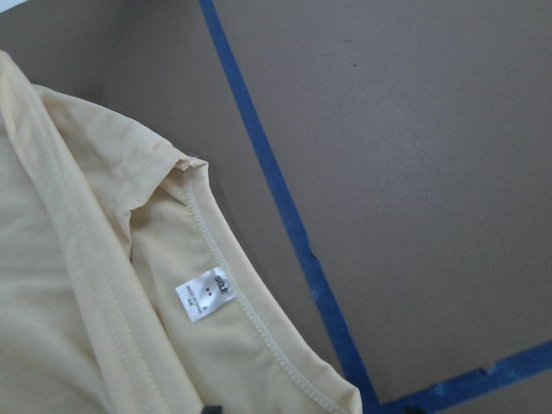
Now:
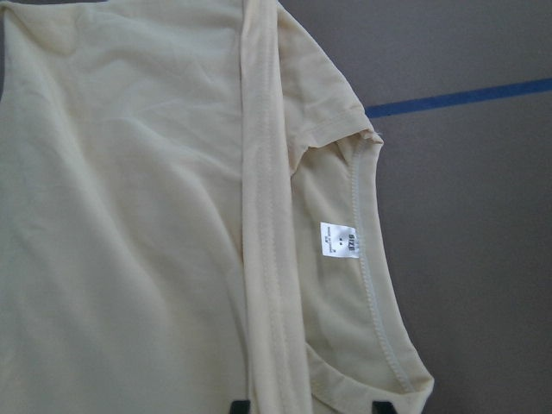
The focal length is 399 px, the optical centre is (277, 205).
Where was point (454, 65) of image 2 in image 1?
out of view
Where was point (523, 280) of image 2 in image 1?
out of view
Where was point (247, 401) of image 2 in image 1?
out of view
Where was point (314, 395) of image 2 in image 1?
out of view
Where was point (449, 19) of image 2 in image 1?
out of view
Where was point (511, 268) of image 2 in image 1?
out of view
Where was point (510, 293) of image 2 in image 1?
out of view
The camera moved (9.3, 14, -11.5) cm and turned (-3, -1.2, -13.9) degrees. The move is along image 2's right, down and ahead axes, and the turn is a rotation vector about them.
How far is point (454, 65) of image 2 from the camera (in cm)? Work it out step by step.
In image 1: out of view, so can't triangulate
Estimated depth ≈ 29.1 cm
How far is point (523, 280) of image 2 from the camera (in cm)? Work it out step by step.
In image 1: out of view, so can't triangulate
Estimated depth ≈ 22.8 cm
